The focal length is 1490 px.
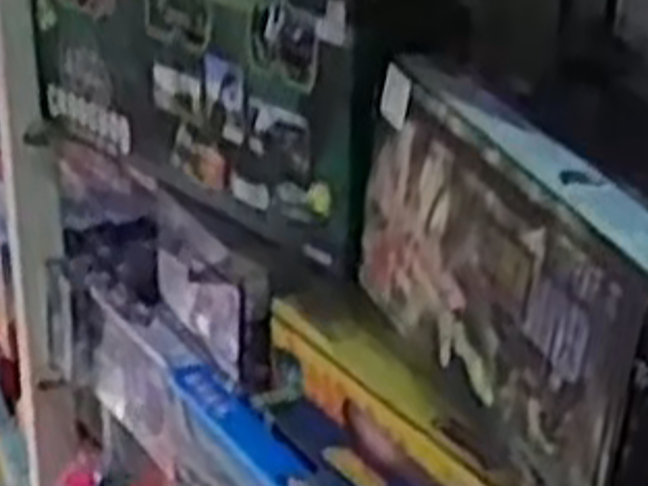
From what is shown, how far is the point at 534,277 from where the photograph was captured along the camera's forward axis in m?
0.966

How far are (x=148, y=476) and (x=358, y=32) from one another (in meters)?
0.676

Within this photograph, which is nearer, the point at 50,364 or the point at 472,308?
the point at 472,308

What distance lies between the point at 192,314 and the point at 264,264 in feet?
0.815

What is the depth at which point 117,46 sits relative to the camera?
1.495 metres

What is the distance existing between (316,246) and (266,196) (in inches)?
2.91

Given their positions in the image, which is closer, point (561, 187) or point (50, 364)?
point (561, 187)

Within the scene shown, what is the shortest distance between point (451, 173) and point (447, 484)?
0.293 metres

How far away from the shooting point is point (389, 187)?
1240mm

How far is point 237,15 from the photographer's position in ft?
4.395

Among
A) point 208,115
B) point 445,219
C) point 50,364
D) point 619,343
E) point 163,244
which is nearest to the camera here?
point 619,343

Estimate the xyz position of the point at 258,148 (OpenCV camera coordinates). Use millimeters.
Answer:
(-59, -85, 1341)

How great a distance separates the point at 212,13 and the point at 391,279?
1.074 feet

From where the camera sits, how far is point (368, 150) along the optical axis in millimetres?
1253

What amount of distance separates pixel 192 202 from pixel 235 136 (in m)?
0.128

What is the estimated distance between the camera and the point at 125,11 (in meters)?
1.474

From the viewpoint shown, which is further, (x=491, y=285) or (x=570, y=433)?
(x=491, y=285)

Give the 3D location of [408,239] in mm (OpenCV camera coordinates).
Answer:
(65, -2, 1170)

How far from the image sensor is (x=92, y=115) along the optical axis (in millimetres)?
1559

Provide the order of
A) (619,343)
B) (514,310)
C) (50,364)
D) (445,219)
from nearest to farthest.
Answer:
(619,343), (514,310), (445,219), (50,364)

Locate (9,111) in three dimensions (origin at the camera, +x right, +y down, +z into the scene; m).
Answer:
(-0.357, -0.151, 1.672)

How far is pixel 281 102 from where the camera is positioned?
1309 millimetres

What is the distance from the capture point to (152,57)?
1.451 meters
